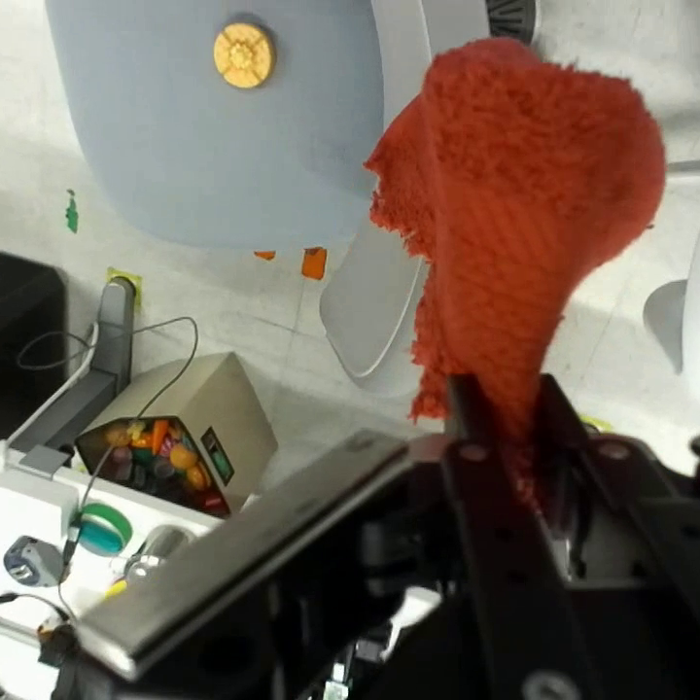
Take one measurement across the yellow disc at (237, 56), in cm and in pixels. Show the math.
Physical size ≈ 7.4 cm
Edges: (214, 56), (274, 56)
Size in the image = 274 - 214 = 60 px
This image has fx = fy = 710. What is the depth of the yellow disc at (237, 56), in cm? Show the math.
Depth = focal length × physical size / size in the image = 710 × 7.4 / 60 = 87.6 cm
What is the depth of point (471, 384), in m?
0.159
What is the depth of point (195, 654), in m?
0.083
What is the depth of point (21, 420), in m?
1.540
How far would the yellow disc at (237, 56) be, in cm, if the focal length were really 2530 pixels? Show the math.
Depth = focal length × physical size / size in the image = 2530 × 7.4 / 60 = 312.0 cm
